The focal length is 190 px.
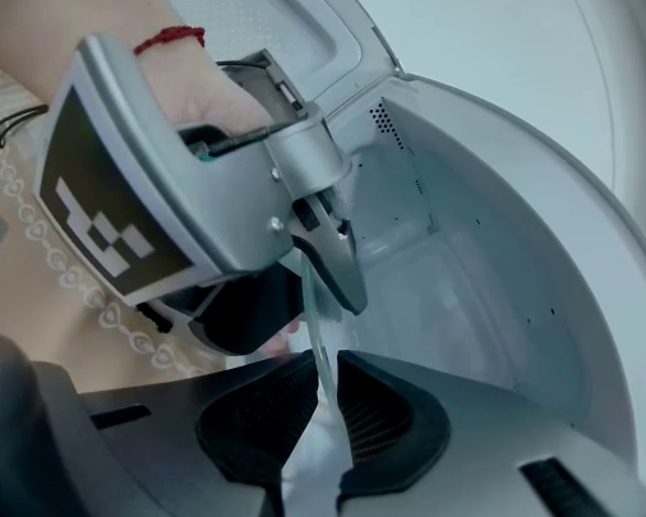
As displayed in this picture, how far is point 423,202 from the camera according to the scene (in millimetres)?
246

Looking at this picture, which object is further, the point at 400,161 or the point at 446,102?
the point at 400,161

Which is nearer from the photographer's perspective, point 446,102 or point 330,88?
point 446,102

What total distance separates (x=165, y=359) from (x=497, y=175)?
0.22m

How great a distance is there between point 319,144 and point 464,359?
0.984ft

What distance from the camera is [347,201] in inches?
9.93

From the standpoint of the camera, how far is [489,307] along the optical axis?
202 millimetres

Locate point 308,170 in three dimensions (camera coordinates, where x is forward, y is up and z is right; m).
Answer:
(0.089, 0.043, -0.007)

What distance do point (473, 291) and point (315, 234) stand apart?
0.26 metres

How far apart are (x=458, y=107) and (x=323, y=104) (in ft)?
0.37

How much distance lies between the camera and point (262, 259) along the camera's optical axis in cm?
6.9

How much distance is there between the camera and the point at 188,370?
0.12m

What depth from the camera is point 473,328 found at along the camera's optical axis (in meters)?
0.22

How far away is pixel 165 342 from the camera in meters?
0.11

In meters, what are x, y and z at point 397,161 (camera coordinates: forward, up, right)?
(0.191, 0.107, 0.082)

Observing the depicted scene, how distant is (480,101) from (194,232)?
0.490 ft

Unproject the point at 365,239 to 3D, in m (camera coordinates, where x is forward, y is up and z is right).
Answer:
(0.322, 0.032, 0.073)

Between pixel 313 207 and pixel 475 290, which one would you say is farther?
pixel 475 290

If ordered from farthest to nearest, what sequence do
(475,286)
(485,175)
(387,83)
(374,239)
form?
(374,239) → (475,286) → (387,83) → (485,175)

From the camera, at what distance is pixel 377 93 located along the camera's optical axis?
136mm

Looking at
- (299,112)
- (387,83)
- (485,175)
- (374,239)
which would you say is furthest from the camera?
(374,239)

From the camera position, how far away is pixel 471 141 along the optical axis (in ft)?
0.23

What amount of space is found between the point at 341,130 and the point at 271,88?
0.08 m
